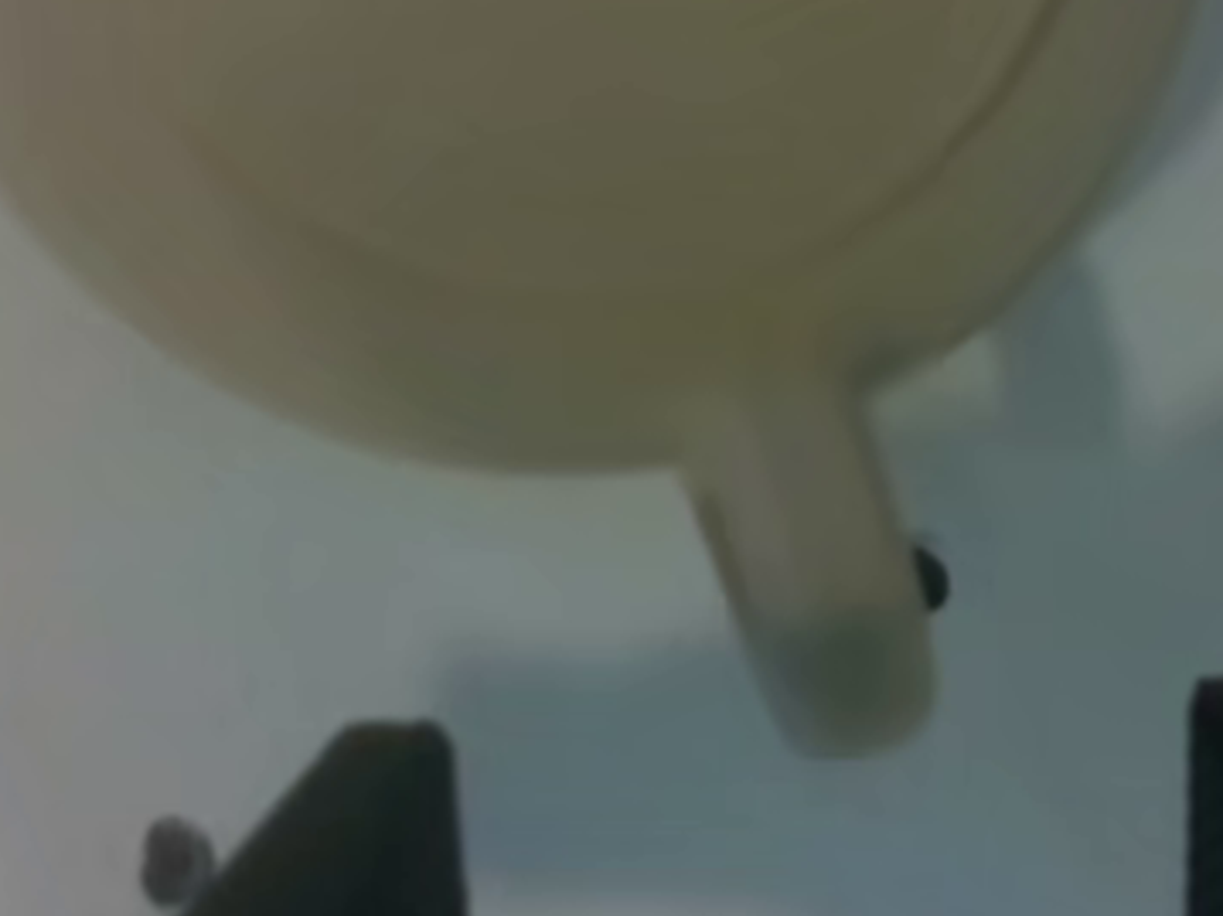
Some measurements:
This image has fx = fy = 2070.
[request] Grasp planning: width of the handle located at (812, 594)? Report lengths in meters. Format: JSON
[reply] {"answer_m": 0.012}
